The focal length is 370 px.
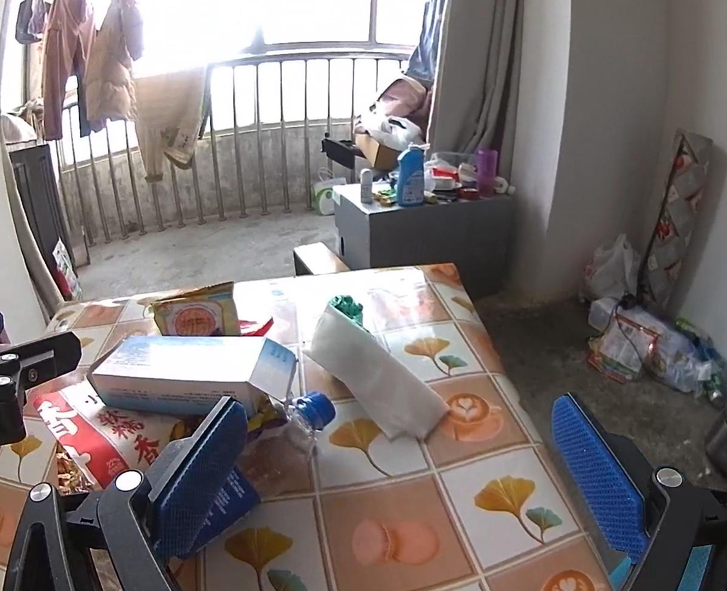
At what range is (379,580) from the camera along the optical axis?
0.20 metres

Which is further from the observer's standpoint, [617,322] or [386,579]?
[617,322]

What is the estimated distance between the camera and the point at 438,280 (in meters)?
0.55

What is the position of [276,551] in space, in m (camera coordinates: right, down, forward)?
(-0.068, 0.181, 0.216)

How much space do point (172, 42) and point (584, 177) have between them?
2355 millimetres

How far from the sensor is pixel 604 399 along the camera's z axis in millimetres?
877

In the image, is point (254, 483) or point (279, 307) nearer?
point (254, 483)

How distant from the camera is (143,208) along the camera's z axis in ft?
6.84

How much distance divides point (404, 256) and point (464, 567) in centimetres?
100.6

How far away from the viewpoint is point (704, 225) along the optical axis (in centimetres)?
95.5

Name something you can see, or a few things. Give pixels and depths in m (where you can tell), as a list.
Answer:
- small yellow snack packet (197, 315): 0.348 m
- white tissue pack (376, 373): 0.333 m
- worktop (394, 512): 0.243 m
- clear plastic bottle (297, 433)
- green crumpled scrap (348, 307)

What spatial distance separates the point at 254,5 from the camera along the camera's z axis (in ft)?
5.65

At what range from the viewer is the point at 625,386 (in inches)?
35.83

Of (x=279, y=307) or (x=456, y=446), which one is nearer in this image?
(x=456, y=446)

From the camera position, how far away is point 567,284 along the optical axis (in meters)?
1.32

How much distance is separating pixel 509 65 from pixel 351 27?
1358 millimetres

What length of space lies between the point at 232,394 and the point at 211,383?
0.01 metres

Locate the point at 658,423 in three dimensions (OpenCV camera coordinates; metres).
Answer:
(0.817, 0.366, 0.760)
